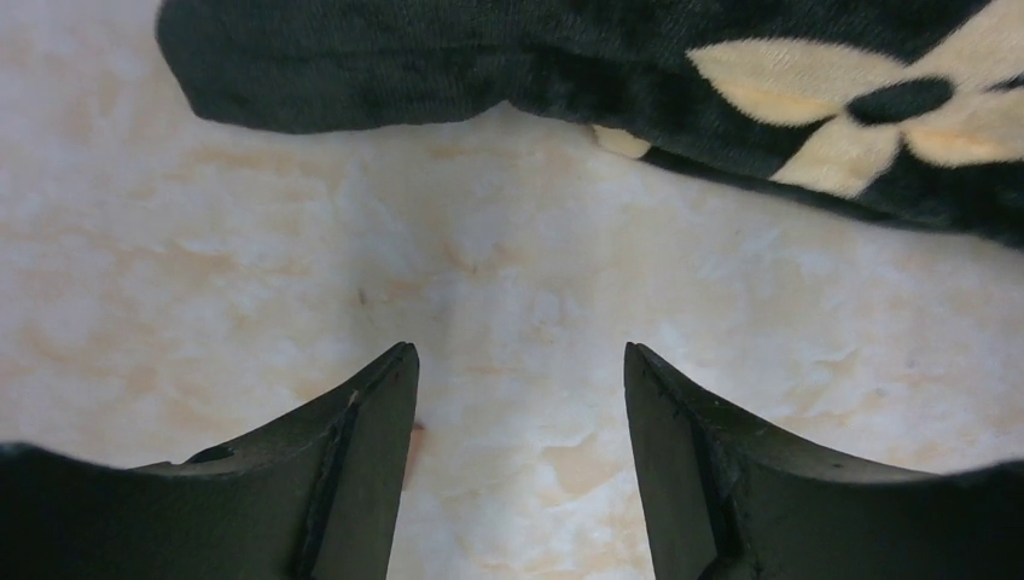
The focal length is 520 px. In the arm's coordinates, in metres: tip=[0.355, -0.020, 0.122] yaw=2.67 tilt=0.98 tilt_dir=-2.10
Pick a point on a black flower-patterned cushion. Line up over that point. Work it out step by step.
Black flower-patterned cushion: at (604, 73)
Going straight down, the gripper lands at: (501, 352)
Offset right in the picture ~ 0.033 m
Offset up in the picture ~ 0.103 m
Picture right, in the arm's axes = (cos(yaw), sin(yaw)) = (cos(2.67), sin(2.67)) = (-0.891, 0.454)
Picture up, in the arm's axes = (-sin(yaw), cos(yaw)) = (-0.454, -0.891)
Move = offset right * picture right + offset up * picture up = 0.033 * (-0.891, 0.454) + 0.103 * (-0.454, -0.891) = (-0.076, -0.077) m
Goal = tip + move = (0.355, -0.020) + (-0.076, -0.077) = (0.279, -0.097) m
Length of the move = sqrt((-0.076)**2 + (-0.077)**2) = 0.108 m
Already lined up (within 0.02 m)? 0.108 >= 0.02, so no
